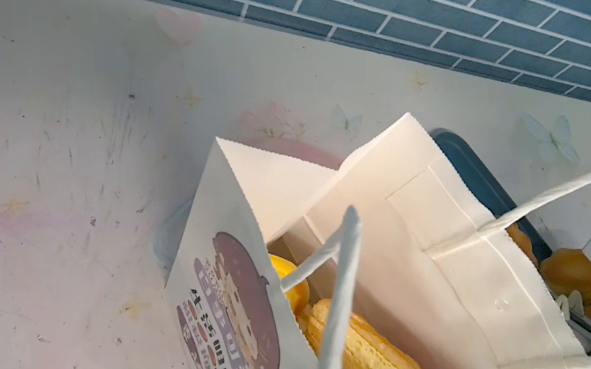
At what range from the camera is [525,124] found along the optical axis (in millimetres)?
711

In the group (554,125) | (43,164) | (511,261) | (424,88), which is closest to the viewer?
(511,261)

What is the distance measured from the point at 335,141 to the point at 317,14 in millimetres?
170

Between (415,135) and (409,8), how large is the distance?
0.437 metres

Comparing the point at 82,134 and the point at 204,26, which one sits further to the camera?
the point at 204,26

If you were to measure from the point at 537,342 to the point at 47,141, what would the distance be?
1.434ft

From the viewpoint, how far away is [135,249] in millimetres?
428

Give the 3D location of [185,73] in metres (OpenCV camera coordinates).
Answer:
(-0.126, -0.119, 0.519)

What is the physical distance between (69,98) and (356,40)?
15.21 inches

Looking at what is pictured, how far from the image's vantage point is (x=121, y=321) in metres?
0.401

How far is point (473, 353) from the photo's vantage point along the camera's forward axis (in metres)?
0.240

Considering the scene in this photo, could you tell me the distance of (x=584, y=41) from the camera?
677 millimetres

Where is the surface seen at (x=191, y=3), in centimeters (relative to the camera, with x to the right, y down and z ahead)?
(-13.1, -21.4, 57.1)

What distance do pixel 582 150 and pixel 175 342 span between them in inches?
28.31

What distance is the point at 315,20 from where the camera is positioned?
608mm

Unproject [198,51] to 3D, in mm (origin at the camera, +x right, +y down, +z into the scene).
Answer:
(-115, -147, 534)

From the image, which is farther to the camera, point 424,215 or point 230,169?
point 424,215

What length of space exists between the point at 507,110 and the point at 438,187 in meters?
0.569

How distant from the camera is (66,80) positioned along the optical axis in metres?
0.469

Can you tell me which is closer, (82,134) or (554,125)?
(82,134)

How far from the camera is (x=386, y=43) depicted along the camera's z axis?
656mm

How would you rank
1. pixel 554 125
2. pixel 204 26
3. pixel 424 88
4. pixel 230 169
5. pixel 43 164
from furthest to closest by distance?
pixel 554 125
pixel 424 88
pixel 204 26
pixel 43 164
pixel 230 169

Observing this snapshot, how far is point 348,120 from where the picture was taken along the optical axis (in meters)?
0.579
